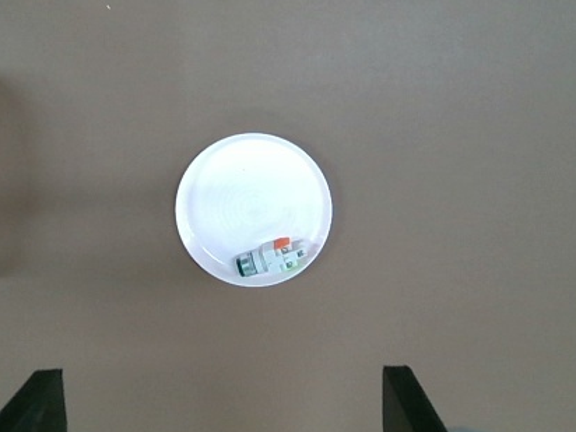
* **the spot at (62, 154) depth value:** 637mm
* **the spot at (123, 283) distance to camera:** 672mm
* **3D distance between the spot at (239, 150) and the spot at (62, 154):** 216mm
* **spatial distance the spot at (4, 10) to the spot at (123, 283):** 356mm
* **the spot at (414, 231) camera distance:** 668mm
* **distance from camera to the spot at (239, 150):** 638mm
